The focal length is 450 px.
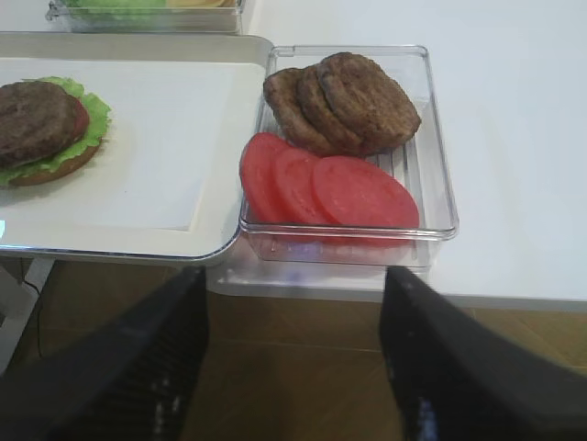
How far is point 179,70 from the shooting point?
450mm

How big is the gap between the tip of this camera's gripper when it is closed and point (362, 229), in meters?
0.156

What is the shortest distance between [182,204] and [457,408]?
0.979 feet

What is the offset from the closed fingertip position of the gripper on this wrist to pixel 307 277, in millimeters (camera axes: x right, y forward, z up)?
(8, 183, -23)

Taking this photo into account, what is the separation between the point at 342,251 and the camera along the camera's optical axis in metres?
0.292

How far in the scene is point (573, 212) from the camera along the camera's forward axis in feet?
1.078

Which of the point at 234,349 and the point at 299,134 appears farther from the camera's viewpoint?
the point at 234,349

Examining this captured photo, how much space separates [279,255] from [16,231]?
199 mm

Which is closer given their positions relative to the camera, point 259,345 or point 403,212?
point 403,212

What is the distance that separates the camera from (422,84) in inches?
15.28

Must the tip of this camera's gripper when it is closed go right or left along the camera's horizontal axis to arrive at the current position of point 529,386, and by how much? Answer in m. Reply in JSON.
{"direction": "right", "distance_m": 0.033}

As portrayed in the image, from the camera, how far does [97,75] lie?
45.0 centimetres

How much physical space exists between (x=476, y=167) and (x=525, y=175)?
0.036 m

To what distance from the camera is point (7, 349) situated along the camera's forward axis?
3.583ft

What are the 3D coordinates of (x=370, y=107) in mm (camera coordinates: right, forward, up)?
(56, 337, 75)

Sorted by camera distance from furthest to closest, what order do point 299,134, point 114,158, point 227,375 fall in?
1. point 227,375
2. point 114,158
3. point 299,134

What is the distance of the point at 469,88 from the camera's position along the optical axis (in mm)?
418

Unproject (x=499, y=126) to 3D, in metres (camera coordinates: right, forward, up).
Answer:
(0.174, 0.386, 0.069)

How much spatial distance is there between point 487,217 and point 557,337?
36.01 inches

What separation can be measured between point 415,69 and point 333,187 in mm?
152

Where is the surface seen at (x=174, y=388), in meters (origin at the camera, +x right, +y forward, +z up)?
(-0.026, 0.096, -0.039)

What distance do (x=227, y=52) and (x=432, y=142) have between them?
221 millimetres

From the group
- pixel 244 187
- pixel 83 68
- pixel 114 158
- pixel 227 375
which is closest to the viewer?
pixel 244 187

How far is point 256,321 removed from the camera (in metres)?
1.206

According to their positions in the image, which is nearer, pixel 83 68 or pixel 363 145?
pixel 363 145

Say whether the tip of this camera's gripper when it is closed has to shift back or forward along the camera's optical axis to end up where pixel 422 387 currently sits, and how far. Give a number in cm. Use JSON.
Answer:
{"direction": "back", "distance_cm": 3.2}

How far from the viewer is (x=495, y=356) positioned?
7.4cm
